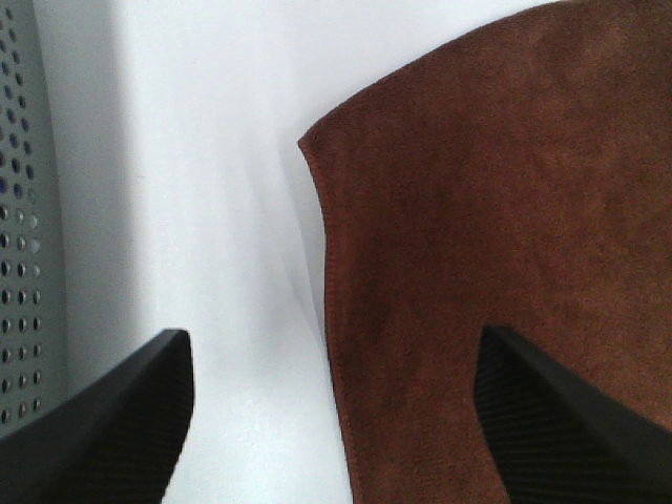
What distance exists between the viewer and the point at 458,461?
0.24 meters

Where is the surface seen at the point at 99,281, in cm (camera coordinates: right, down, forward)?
(-11.2, 2.5, 25.0)

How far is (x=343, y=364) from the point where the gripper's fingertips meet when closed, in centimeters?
12.8

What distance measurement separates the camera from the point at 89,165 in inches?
10.16

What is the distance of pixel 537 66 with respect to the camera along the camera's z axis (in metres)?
0.27

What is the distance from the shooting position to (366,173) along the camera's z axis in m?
0.26

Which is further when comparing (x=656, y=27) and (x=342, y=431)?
(x=656, y=27)

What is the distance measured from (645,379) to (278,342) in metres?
0.17

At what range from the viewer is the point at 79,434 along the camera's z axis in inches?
2.96

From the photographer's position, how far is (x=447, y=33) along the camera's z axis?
0.27 m

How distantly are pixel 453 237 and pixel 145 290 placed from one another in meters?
0.15

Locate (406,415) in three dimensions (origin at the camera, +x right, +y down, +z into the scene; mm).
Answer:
(34, 86, 241)

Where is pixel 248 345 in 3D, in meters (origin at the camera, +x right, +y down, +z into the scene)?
(-0.041, 0.056, 0.246)

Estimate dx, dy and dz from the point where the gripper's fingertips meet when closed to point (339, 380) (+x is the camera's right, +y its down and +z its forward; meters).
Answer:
(0.003, 0.039, 0.122)

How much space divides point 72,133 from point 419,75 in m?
0.18

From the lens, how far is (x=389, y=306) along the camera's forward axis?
24.8 centimetres

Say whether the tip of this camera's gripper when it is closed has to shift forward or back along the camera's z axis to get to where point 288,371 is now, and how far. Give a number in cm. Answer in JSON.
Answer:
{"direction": "forward", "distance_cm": 12.4}

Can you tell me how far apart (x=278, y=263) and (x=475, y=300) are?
0.10 m

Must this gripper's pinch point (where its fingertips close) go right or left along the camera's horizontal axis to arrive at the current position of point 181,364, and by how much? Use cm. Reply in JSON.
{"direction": "left", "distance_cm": 3.2}

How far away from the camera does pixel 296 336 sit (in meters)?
0.25

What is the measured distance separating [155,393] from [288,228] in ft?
0.53

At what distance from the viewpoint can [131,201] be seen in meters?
0.26

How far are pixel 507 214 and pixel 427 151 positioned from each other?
50 mm

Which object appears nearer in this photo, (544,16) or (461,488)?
(461,488)
